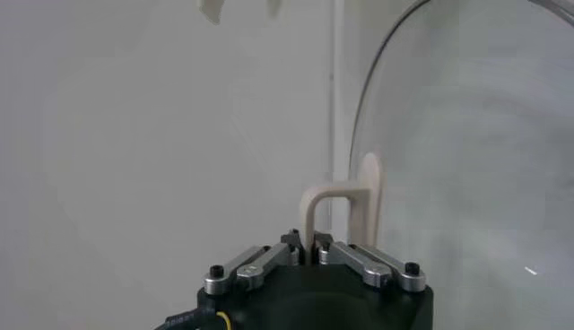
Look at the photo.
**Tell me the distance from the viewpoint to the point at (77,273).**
60.8 cm.

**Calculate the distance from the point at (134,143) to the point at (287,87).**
31.3 cm.

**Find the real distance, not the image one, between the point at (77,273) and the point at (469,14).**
76.9 cm.

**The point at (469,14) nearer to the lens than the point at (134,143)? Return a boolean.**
True

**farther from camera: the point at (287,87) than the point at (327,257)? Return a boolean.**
True

